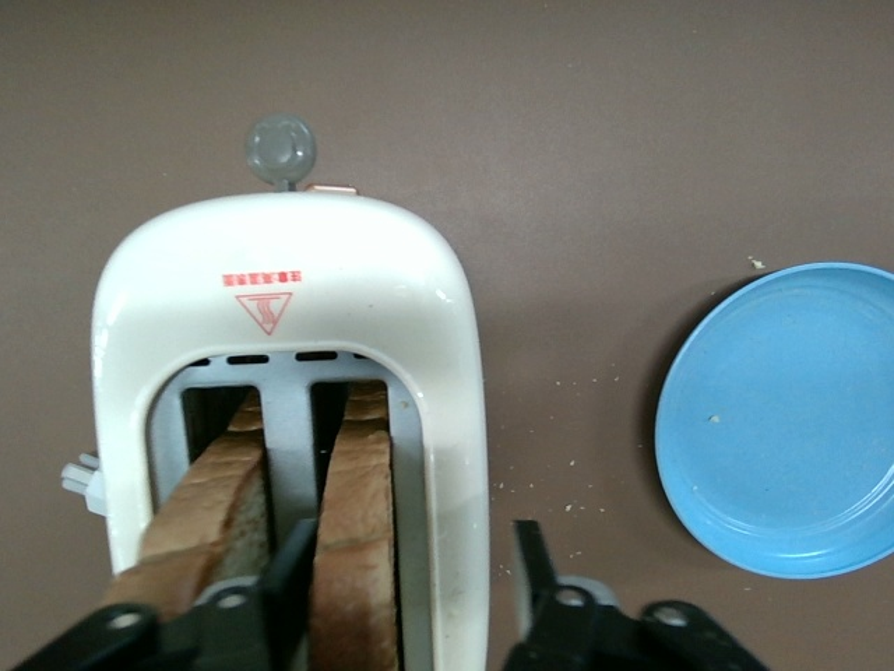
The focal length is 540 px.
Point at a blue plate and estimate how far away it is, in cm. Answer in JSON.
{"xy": [782, 420], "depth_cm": 34.4}
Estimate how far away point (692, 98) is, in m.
0.318
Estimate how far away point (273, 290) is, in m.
0.164
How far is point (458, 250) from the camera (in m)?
0.326
